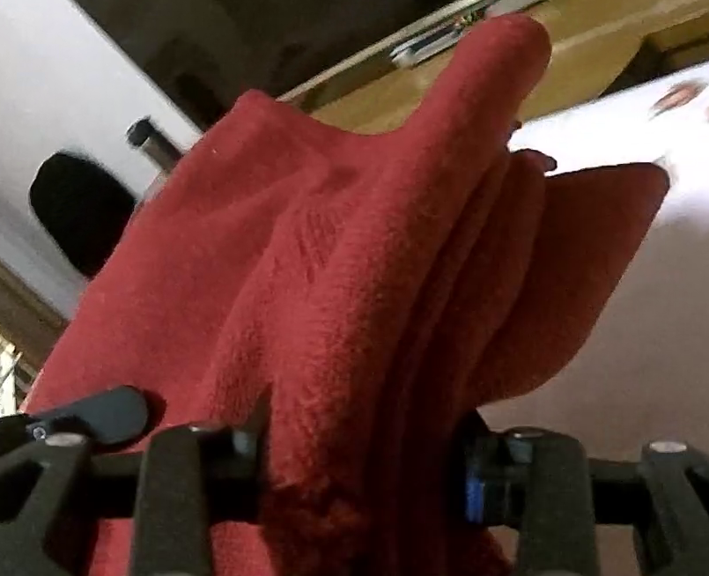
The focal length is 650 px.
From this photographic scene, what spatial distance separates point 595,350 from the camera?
277 mm

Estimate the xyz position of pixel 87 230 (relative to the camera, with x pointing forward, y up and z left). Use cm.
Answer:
(216.5, 19.2, 92.6)

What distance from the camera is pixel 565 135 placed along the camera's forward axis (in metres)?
0.42

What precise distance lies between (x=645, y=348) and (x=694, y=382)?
32 mm

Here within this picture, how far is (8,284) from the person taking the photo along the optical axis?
2.82m

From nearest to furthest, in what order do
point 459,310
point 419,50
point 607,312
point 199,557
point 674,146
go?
1. point 199,557
2. point 459,310
3. point 607,312
4. point 674,146
5. point 419,50

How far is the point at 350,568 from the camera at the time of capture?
0.10m

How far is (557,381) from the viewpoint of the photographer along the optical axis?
0.923ft

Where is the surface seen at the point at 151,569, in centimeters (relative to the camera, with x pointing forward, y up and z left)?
(6.2, -2.9, 2.1)

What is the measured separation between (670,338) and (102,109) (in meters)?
1.90

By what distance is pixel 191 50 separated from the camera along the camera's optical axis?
3.787 feet

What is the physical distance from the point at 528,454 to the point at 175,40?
121.2 cm

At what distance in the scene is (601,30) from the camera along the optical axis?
67.0 cm

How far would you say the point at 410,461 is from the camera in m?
0.11

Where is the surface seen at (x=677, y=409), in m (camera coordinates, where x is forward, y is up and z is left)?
(0.227, -0.048, -0.122)

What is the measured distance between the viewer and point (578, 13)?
740mm

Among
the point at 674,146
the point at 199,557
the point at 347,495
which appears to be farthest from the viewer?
the point at 674,146

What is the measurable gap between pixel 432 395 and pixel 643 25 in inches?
25.59

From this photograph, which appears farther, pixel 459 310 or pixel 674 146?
pixel 674 146

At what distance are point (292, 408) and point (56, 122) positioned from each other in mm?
2198

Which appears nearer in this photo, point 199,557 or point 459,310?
point 199,557

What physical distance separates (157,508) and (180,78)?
1276mm

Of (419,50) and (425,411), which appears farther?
(419,50)
